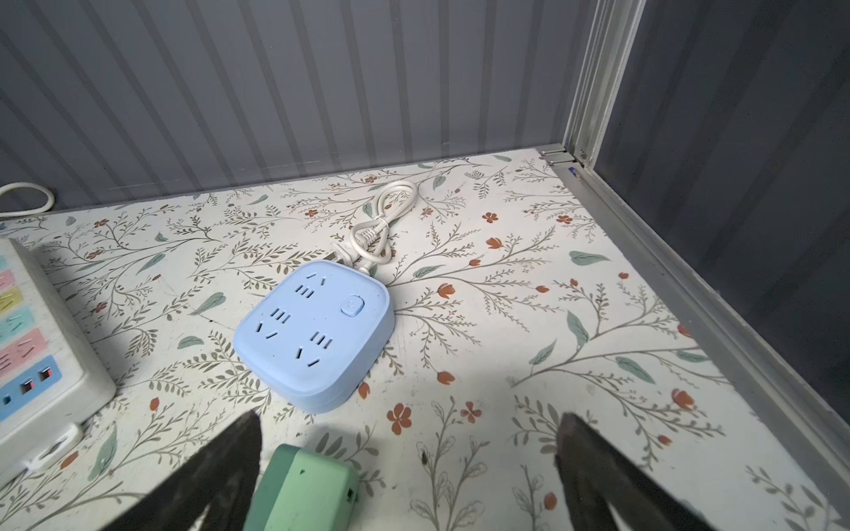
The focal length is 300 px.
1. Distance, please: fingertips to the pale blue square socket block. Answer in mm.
129 mm.
